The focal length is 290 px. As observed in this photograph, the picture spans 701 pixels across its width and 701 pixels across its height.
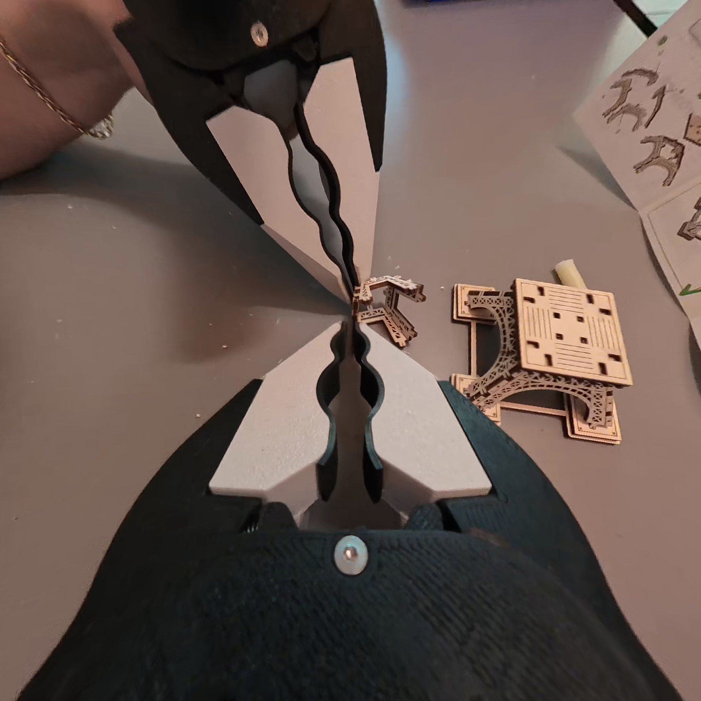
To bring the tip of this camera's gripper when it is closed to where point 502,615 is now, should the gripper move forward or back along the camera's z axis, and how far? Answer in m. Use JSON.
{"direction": "back", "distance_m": 0.109}

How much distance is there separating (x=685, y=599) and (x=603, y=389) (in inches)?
3.66

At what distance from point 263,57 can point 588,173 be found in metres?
0.24

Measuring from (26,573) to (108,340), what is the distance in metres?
0.11

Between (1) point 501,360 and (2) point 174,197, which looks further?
(2) point 174,197

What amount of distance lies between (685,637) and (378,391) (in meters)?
0.17

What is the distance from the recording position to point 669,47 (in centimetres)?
17.6

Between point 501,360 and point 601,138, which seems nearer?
point 501,360

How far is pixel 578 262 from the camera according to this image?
0.633 feet

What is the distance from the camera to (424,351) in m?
0.17

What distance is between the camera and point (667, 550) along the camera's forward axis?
13.2 cm

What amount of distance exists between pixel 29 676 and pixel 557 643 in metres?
0.19

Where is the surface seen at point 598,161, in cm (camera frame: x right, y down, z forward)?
(19.3, -14.7, 22.9)

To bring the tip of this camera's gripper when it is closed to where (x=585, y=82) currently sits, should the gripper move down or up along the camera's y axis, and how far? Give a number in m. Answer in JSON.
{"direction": "up", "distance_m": 0.231}

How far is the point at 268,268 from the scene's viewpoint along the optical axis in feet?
0.63

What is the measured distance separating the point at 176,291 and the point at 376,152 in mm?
142

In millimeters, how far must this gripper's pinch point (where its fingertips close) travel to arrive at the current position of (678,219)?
220

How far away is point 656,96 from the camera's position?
186 millimetres

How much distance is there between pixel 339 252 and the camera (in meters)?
0.20

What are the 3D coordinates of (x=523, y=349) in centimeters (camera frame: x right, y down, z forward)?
(7.6, 0.0, 12.9)

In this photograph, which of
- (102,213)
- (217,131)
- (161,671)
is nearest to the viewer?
(161,671)

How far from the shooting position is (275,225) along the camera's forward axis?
137 millimetres

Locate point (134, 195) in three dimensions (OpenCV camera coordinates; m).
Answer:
(-0.158, -0.113, 0.215)

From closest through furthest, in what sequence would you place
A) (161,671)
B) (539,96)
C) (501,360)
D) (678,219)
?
1. (161,671)
2. (501,360)
3. (678,219)
4. (539,96)

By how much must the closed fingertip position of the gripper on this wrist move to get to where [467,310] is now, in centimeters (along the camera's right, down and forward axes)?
(6.8, -0.9, 1.9)

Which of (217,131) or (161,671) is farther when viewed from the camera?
(217,131)

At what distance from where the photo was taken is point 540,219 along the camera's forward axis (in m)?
0.21
